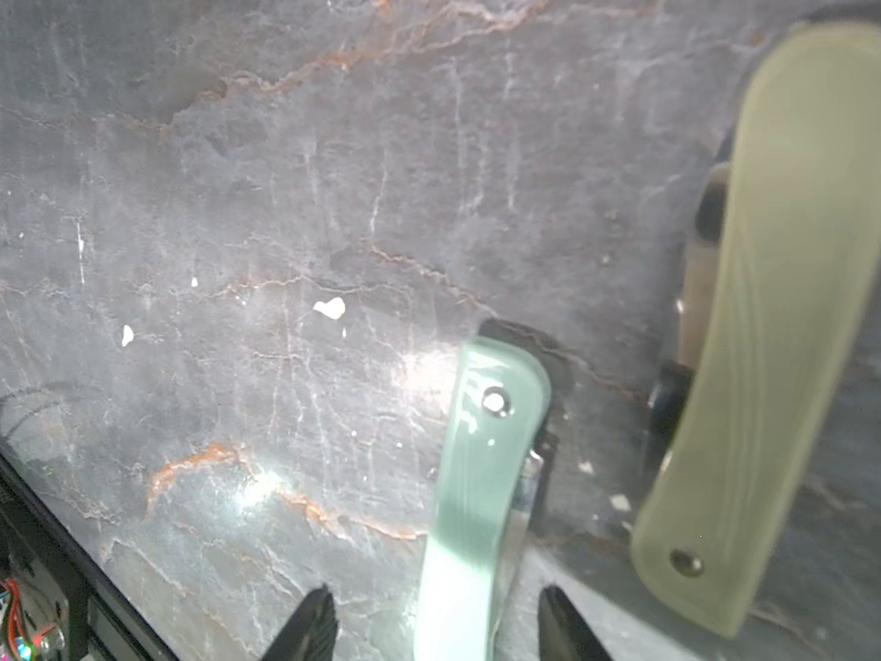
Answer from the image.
[request] wondering how long the olive knife at (779, 325) is
I need it in millimeters.
[reply] 104 mm.
[request] The mint knife at (478, 485) is how far from the camera? I need it in millimeters.
[reply] 108 mm.
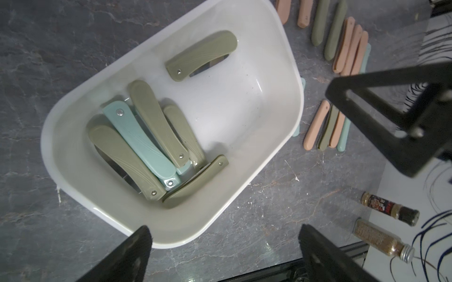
[request] wondering how long the lone green knife is
I need it in millimeters.
[reply] 100 mm.
[request] The lone green knife is how far from the camera? I need it in millimeters.
[reply] 194 mm.
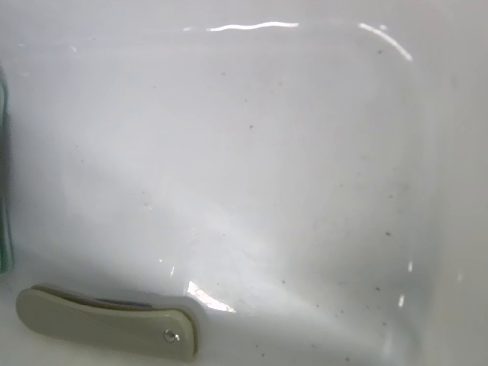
[request] The folded olive fruit knife is how far from the camera? I need it in millimeters.
[reply] 152 mm.
